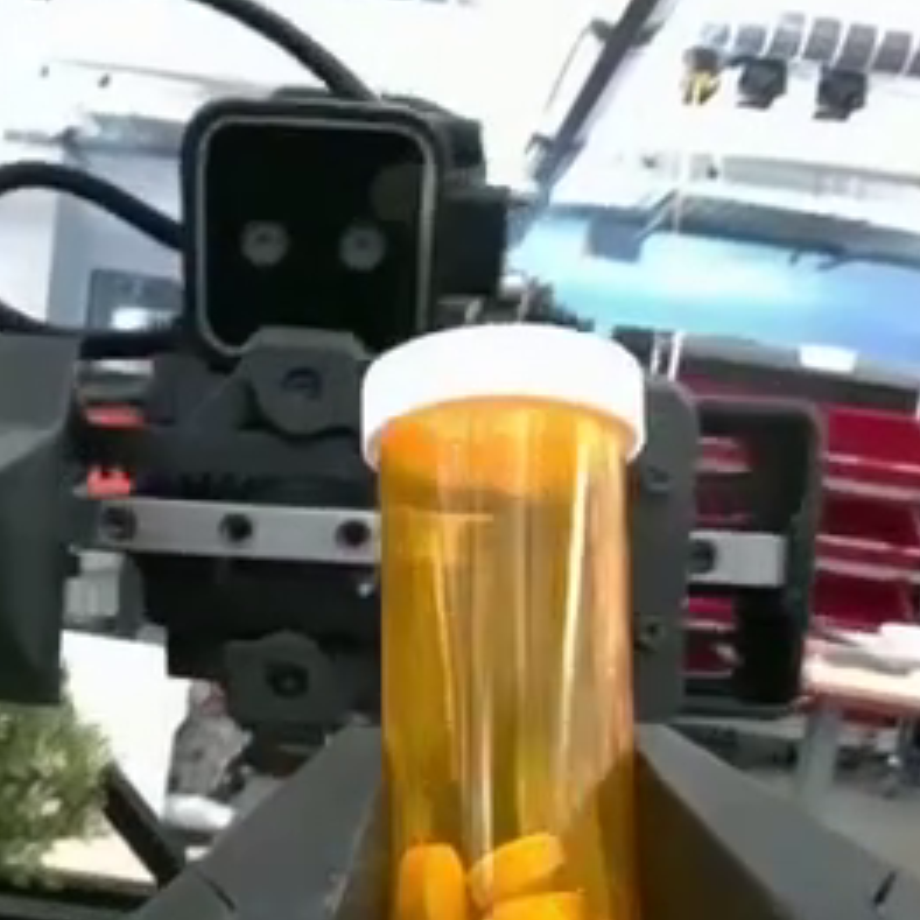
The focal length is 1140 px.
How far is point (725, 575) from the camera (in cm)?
20.0
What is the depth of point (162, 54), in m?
4.729
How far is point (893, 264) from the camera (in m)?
5.045
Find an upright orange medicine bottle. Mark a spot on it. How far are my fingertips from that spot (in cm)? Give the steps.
Where the fingertips would meet: at (496, 769), depth ≈ 10.9 cm
Upright orange medicine bottle: at (505, 718), depth ≈ 9.6 cm
Ahead = object depth - fingertip depth = 9.6 - 10.9 = -1.3 cm
Right of the fingertips ≈ 0.0 cm
Down from the fingertips ≈ -0.6 cm
Distance = sqrt(ahead^2 + right^2 + down^2) = sqrt((-1.3)^2 + 0.0^2 + (-0.6)^2) = 1.4 cm
